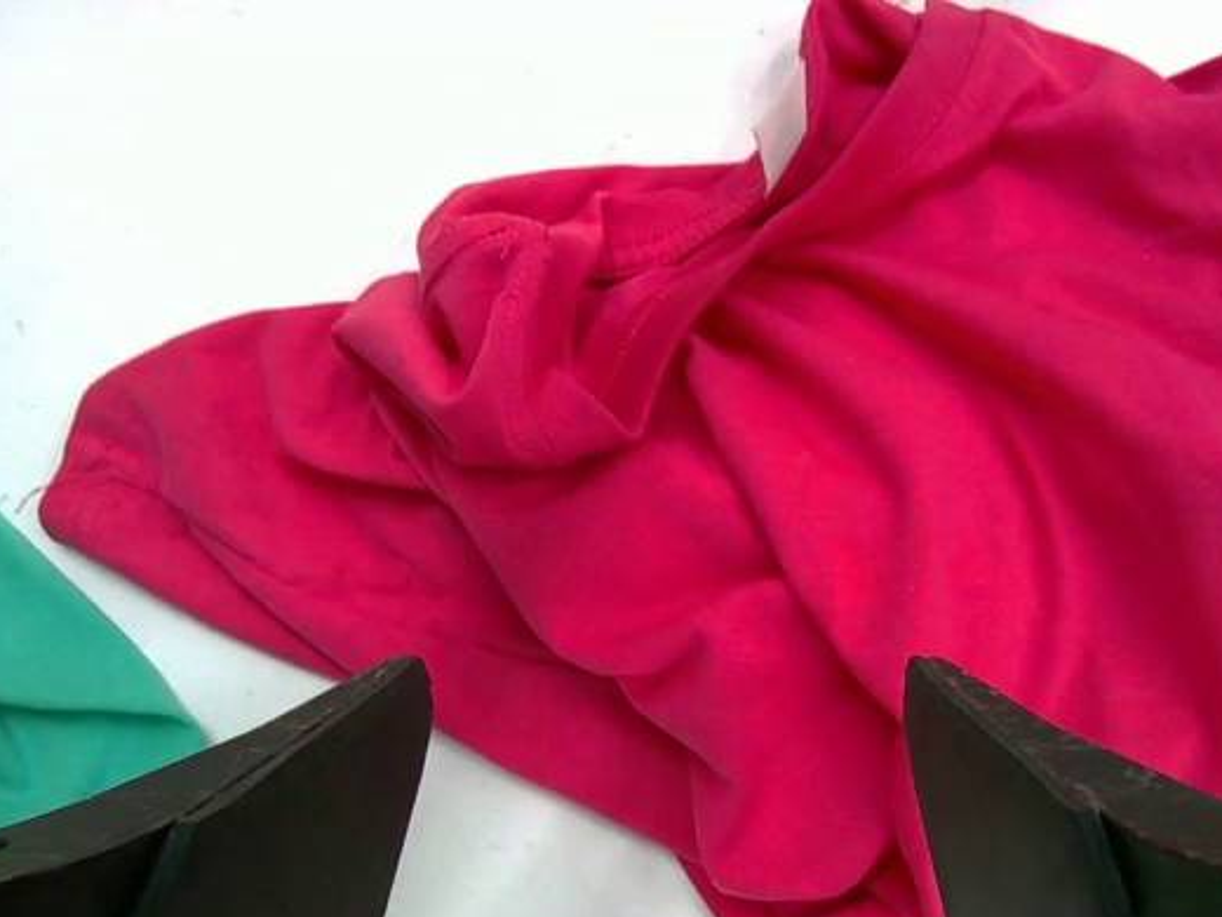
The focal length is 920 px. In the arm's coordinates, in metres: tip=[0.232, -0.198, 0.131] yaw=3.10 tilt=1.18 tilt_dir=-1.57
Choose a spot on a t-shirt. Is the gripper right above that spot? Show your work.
T-shirt: pixel (1046, 393)
Spot straight below the gripper: (707, 732)
Gap right in the picture ≈ 0.089 m
Gap up in the picture ≈ 0.085 m
Picture right, in the arm's axes = (cos(yaw), sin(yaw)) = (cos(3.10), sin(3.10)) = (-0.999, 0.042)
Picture up, in the arm's axes = (-sin(yaw), cos(yaw)) = (-0.042, -0.999)
Move = gap right × picture right + gap up × picture up = 0.089 × (-0.999, 0.042) + 0.085 × (-0.042, -0.999) = (-0.092, -0.081) m
New position = tip + move = (0.232, -0.198) + (-0.092, -0.081) = (0.140, -0.279) m
Length of the move = √((-0.092)² + (-0.081)²) = 0.123 m
Lined up (within 0.02 m)? 0.123 ≥ 0.02, so no
